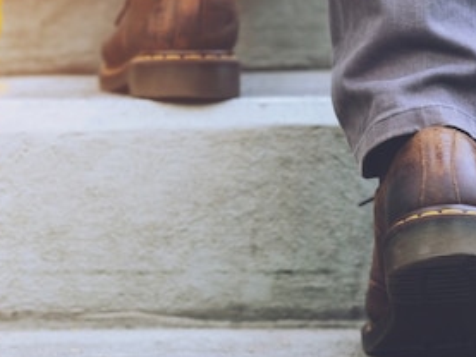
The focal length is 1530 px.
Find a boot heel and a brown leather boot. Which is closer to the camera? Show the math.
Boot heel: pixel (184, 76), depth ≈ 111.8 cm
Brown leather boot: pixel (442, 256), depth ≈ 88.8 cm
Comparison: 88.8 < 111.8
Closer to the camera: brown leather boot
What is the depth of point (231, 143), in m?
1.077
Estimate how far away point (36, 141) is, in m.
1.079
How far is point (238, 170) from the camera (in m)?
1.074
